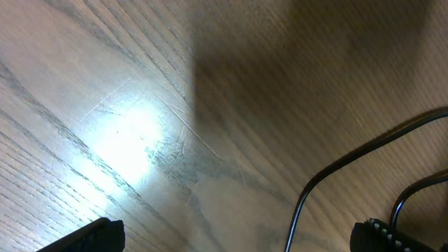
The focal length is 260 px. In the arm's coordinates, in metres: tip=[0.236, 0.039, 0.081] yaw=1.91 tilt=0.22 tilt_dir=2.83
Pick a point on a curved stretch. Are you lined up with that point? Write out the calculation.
Curved stretch: at (434, 115)
Spot straight below the gripper: (221, 154)
Gap right in the picture ≈ 0.161 m
Gap up in the picture ≈ 0.027 m
Picture right, in the arm's axes = (cos(yaw), sin(yaw)) = (cos(1.91), sin(1.91)) = (-0.333, 0.943)
Picture up, in the arm's axes = (-sin(yaw), cos(yaw)) = (-0.943, -0.333)
Move = gap right · picture right + gap up · picture up = 0.161 · (-0.333, 0.943) + 0.027 · (-0.943, -0.333) = (-0.079, 0.143) m
New position = tip + move = (0.236, 0.039) + (-0.079, 0.143) = (0.157, 0.182) m
Length of the move = √((-0.079)² + 0.143²) = 0.163 m
Lined up (within 0.02 m)? 0.163 ≥ 0.02, so no
